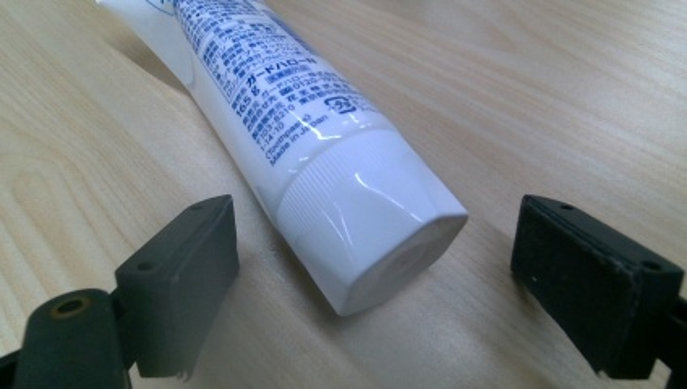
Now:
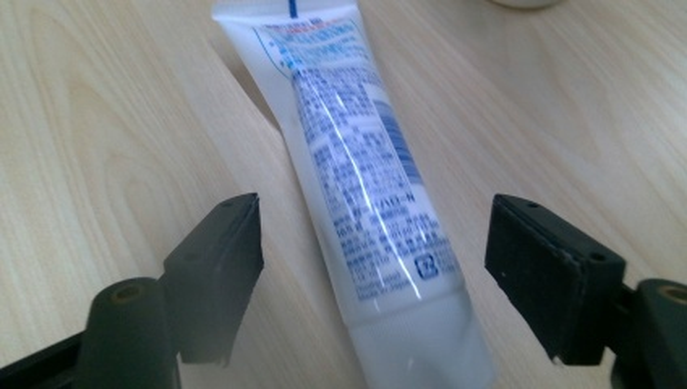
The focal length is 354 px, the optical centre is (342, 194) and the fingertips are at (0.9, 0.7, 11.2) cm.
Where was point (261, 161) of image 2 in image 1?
[172, 125]
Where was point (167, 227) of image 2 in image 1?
[66, 213]
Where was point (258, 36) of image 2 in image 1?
out of view
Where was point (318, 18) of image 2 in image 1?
out of view
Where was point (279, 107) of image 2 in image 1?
[178, 63]
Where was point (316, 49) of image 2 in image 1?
out of view
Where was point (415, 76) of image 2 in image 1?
[317, 26]
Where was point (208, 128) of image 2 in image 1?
[108, 109]
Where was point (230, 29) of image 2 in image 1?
[113, 4]
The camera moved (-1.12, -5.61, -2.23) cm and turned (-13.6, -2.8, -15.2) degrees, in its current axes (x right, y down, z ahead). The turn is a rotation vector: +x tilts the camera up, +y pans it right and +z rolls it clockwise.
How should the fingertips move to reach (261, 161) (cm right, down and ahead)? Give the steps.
Same point in image 1: (172, 125)
Lens distortion: small
Without the rotation = (172, 125) rotated by (13.6, 2.8, 15.2) degrees = (215, -9)
Shift in y = -9 − 161 = -170 px
Pixels from centre = -9 − 194 = -203 px
Depth = (focal length × move down − pixels from centre × move ahead) / shift = (354 × (-5.61) − (-203) × (-2.23)) / (-170) = (-1985.94 − 452.69) / (-170) = -2438.63 / (-170) = 14.3 cm
Right of the camera = (x − centre x) × depth / focal length = (261 − 342) × 14.3 / 354 = -3.3 cm
Down from the camera = (y − centre y) × depth / focal length = (161 − 194) × 14.3 / 354 = -1.3 cm
Offset = (right, down, depth) − fingertips = (-3.3, -1.3, 14.3) − (0.9, 0.7, 11.2) = (-4.2, -2.0, 3.1) cm
Between the fingers? no
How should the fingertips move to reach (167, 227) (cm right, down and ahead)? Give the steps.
Same point in image 1: (66, 213)
Lens distortion: small
Without the rotation = (66, 213) rotated by (13.6, 2.8, 15.2) degrees = (98, 58)
Shift in y = 58 − 227 = -169 px
Pixels from centre = 58 − 194 = -136 px
Depth = (focal length × move down − pixels from centre × move ahead) / shift = (354 × (-5.61) − (-136) × (-2.23)) / (-169) = (-1985.94 − 303.28) / (-169) = -2289.22 / (-169) = 13.5 cm
Right of the camera = (x − centre x) × depth / focal length = (167 − 342) × 13.5 / 354 = -6.7 cm
Down from the camera = (y − centre y) × depth / focal length = (227 − 194) × 13.5 / 354 = 1.3 cm
Offset = (right, down, depth) − fingertips = (-6.7, 1.3, 13.5) − (0.9, 0.7, 11.2) = (-7.6, 0.6, 2.3) cm
Between the fingers? no
